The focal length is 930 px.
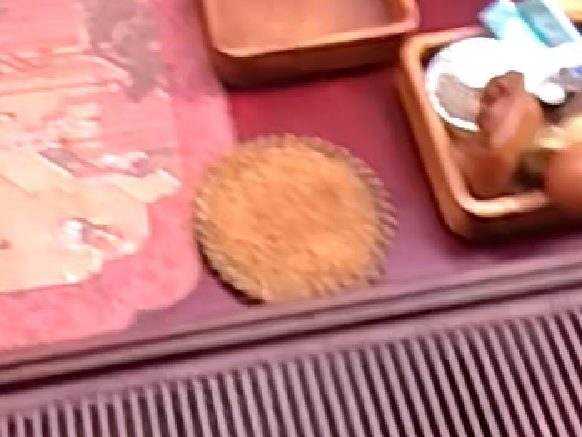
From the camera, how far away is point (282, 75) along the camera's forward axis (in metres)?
0.683

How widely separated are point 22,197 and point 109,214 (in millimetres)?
61

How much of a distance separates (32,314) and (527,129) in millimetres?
327

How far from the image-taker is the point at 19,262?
597mm

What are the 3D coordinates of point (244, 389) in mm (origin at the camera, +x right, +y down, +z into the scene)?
(-27, 97, 526)

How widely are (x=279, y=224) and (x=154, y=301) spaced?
3.82 inches

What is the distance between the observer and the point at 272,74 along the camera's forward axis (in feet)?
2.230

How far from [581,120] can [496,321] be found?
0.128m

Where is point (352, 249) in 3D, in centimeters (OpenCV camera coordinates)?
(3.9, 2.0, 61.3)

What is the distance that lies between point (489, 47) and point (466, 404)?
0.855 ft

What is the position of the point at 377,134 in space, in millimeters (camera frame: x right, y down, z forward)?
(62, -62, 698)

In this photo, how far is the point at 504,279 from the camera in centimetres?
56.4

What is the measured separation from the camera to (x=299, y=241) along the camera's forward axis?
1.997ft

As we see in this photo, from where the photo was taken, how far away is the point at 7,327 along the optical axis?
1.898 ft

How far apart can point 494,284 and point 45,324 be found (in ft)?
0.908

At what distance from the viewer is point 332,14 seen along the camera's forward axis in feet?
2.274

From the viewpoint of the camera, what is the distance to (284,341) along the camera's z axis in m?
0.544

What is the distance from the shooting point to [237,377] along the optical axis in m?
0.529
